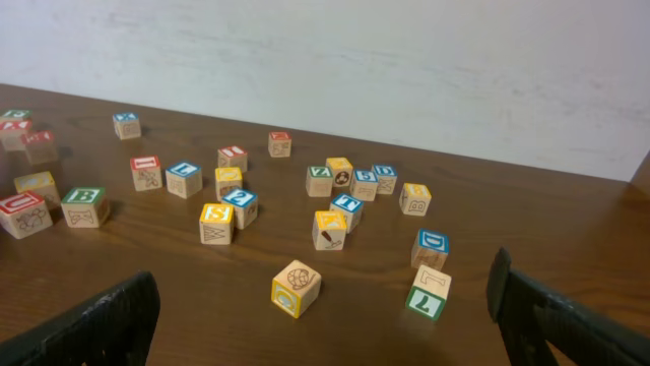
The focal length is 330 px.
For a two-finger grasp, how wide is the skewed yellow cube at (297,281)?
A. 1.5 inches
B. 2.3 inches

A

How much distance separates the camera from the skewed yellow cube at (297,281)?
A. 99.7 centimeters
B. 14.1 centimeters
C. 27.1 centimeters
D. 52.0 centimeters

C

